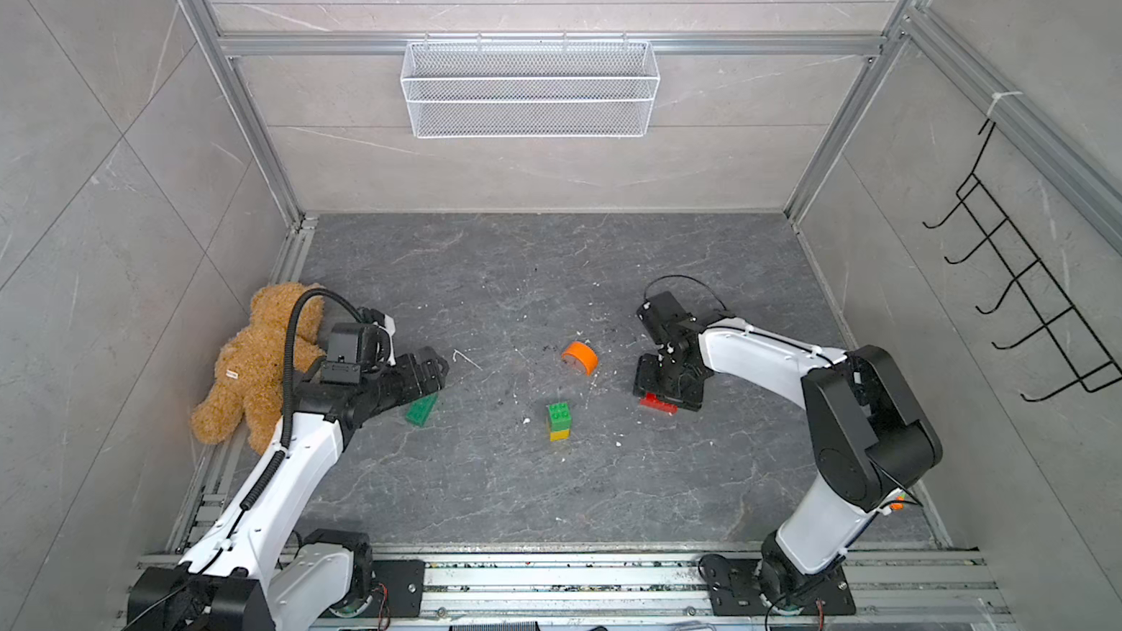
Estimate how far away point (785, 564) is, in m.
0.653
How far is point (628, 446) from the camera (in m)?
0.893
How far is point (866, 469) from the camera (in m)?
0.468
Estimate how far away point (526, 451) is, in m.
0.879
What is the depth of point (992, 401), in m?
0.761
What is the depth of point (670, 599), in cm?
74.4
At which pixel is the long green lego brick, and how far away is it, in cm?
(418, 411), 90.7 cm
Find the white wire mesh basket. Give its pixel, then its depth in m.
(446, 98), 0.956 m
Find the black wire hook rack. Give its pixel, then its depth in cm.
(1089, 369), 59.4 cm
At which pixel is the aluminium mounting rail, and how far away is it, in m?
(922, 586), 0.766 m
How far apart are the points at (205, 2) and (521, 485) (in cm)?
95.6
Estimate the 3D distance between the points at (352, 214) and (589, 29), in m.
0.679
